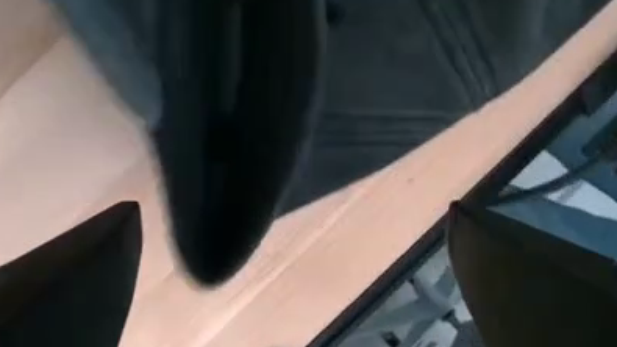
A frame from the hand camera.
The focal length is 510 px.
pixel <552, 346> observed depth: 82 millimeters.
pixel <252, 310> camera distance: 243 millimeters.
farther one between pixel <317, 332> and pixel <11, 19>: Pixel <317, 332>.
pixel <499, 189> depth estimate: 283 millimeters.
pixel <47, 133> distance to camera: 147 millimeters.
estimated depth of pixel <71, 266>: 72 millimeters.
